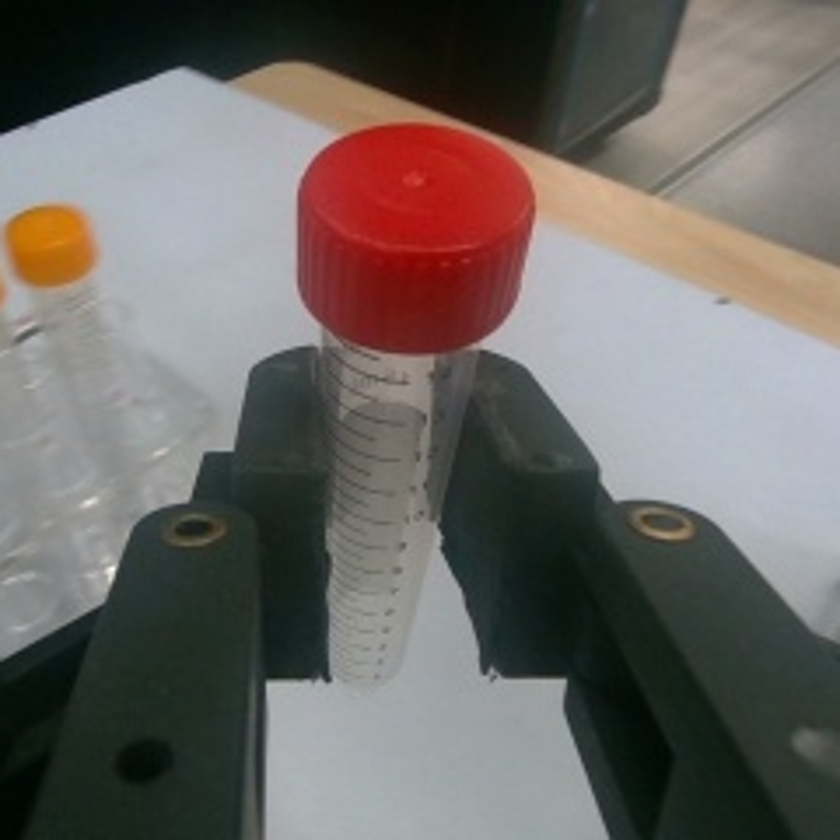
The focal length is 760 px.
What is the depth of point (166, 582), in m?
0.06
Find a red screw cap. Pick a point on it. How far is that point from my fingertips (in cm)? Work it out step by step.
Where the fingertips would meet: pixel (388, 464), depth ≈ 11.2 cm
Red screw cap: pixel (414, 194), depth ≈ 5.9 cm
Ahead = object depth − fingertip depth = 5.9 − 11.2 = -5.3 cm
Right of the fingertips ≈ -0.2 cm
Down from the fingertips ≈ -2.4 cm
Total distance = √(ahead² + right² + down²) = √((-5.3)² + (-0.2)² + (-2.4)²) = 5.8 cm
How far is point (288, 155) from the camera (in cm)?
45.6
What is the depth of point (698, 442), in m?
0.30
